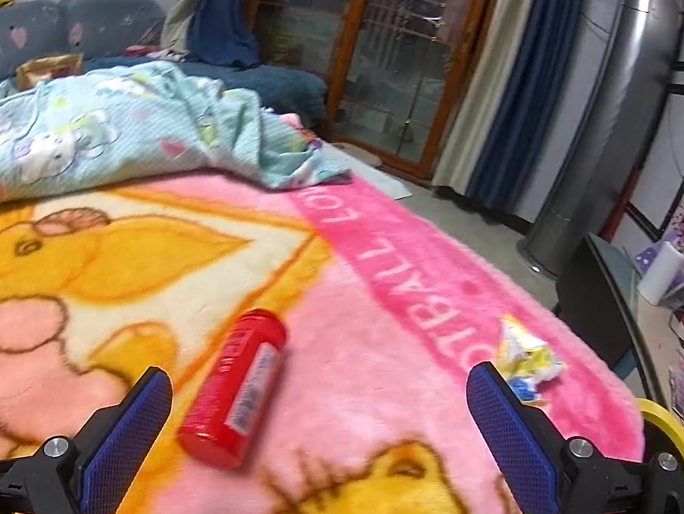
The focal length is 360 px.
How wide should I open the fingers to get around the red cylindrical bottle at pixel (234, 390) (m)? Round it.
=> About 0.03 meters
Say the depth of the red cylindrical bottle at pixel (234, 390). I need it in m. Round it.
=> About 0.17 meters
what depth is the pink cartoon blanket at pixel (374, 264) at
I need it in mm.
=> About 343 millimeters
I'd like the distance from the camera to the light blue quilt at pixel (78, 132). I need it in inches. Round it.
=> About 13 inches
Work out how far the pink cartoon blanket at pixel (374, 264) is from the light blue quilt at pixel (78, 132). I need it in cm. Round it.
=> About 36 centimeters
